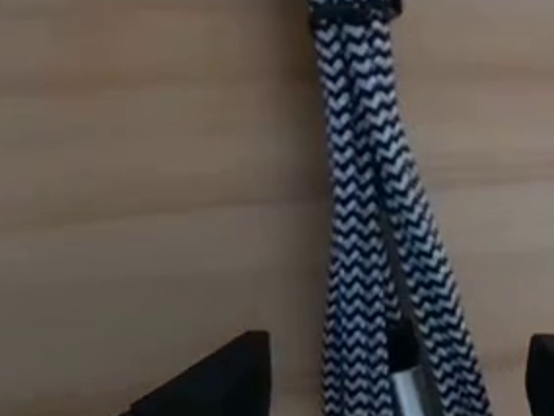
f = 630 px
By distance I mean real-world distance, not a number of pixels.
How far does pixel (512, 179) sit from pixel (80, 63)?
0.075 metres

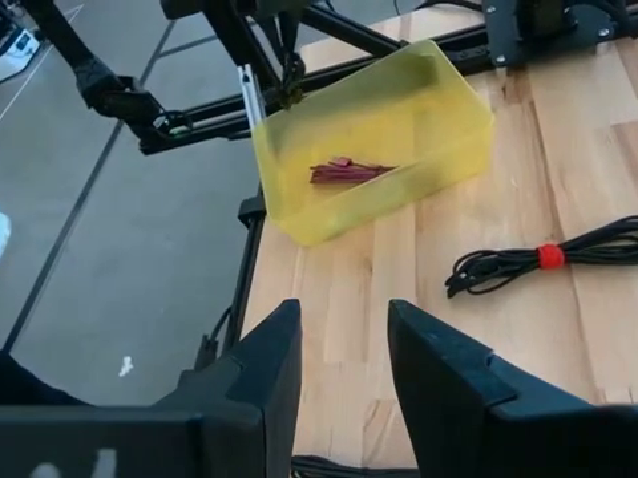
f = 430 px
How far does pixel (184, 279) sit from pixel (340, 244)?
1.392 metres

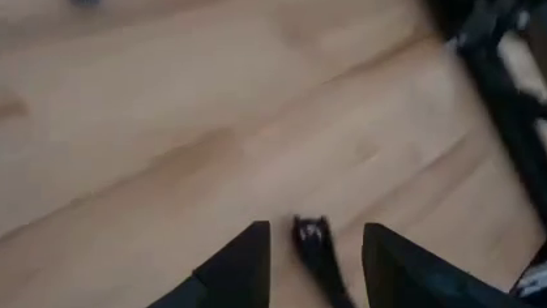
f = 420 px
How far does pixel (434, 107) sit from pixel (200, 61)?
0.311 metres

